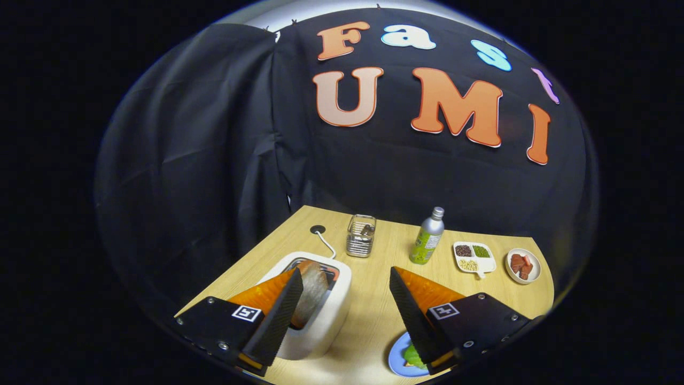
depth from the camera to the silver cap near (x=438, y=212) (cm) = 38.3
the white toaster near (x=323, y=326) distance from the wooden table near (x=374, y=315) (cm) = 20.6
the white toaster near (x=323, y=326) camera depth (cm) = 15.0
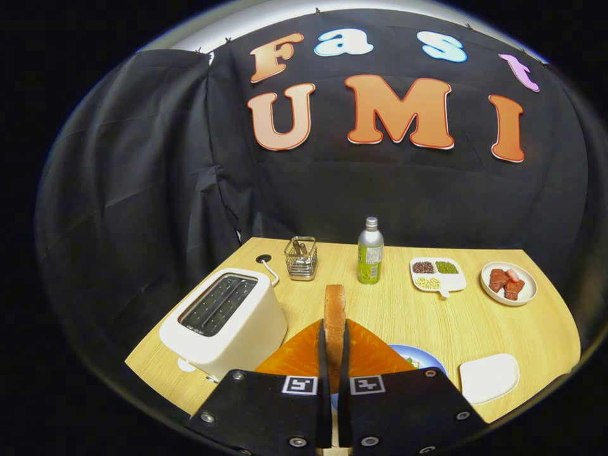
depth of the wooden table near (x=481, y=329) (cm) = 27.2
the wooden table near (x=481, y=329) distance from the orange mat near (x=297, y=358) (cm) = 46.1
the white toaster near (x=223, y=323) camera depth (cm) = 23.9
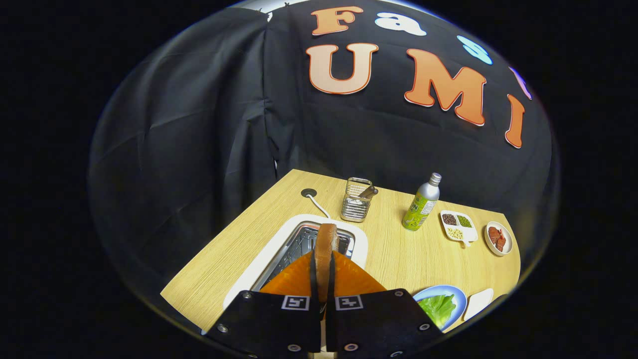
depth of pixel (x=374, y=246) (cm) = 37.1
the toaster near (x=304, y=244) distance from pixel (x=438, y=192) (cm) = 36.0
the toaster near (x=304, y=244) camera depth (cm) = 20.7
